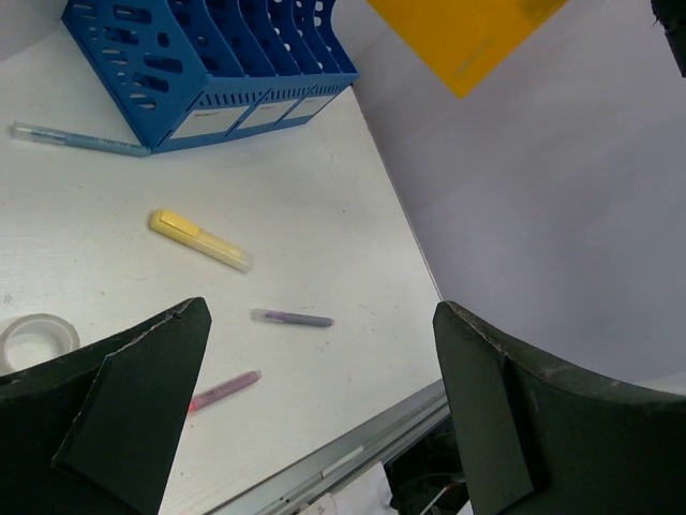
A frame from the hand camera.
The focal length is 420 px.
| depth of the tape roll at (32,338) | 30.8 cm |
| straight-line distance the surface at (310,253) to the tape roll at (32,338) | 33.6 cm |
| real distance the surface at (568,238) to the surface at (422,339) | 30.6 cm |
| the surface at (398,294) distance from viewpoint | 69.2 cm |
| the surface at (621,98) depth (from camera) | 65.8 cm |
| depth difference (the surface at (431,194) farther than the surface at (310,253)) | 28.8 cm |
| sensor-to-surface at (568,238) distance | 71.5 cm |
